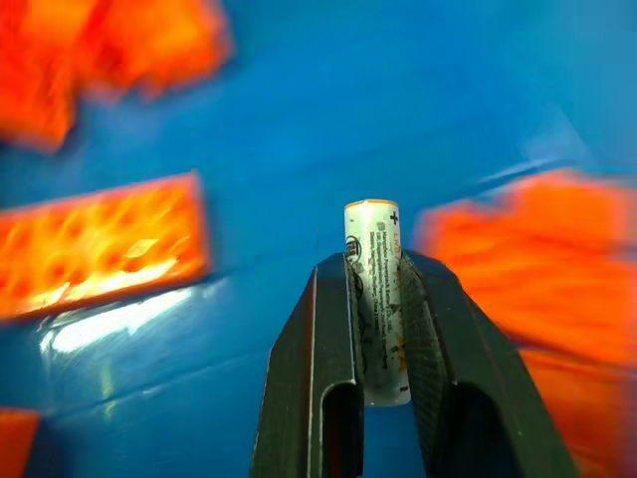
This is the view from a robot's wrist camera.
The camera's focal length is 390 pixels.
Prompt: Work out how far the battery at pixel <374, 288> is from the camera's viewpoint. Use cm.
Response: 9.0 centimeters

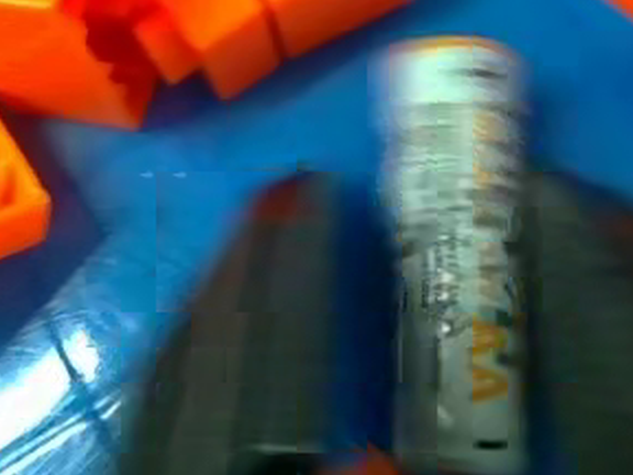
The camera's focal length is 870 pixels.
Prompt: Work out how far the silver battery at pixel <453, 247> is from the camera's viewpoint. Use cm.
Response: 9.5 centimeters

